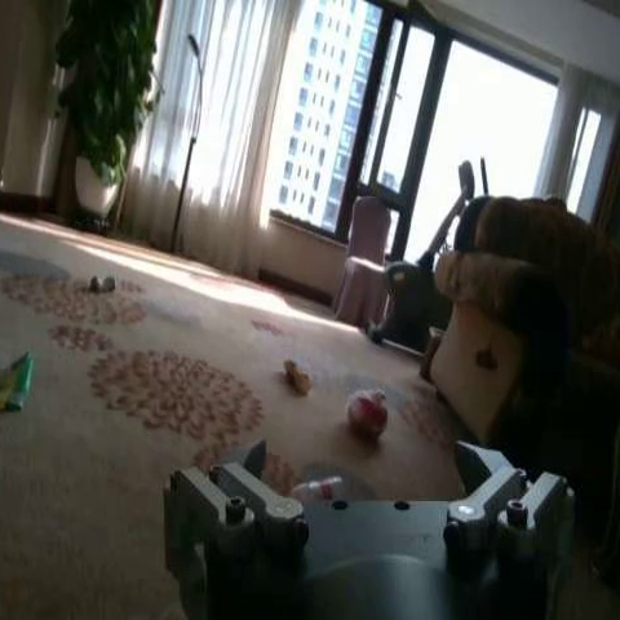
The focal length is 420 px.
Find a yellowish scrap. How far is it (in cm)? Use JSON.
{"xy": [297, 377], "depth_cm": 178.6}
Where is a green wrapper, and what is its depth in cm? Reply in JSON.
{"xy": [3, 385], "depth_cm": 103.9}
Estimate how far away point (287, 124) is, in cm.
404.8
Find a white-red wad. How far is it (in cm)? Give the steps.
Position in the image: (370, 413)
Edges: (347, 418), (388, 414)
Size in the image = sqrt((388 - 347)^2 + (418 - 414)^2) = 41 px
Physical size ≈ 15.7 cm
Depth = focal length * physical size / size in the image = 420 * 15.7 / 41 = 160.8 cm
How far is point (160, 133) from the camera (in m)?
3.771
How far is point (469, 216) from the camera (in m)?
2.348
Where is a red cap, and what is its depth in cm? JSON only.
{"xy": [319, 488], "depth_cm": 103.3}
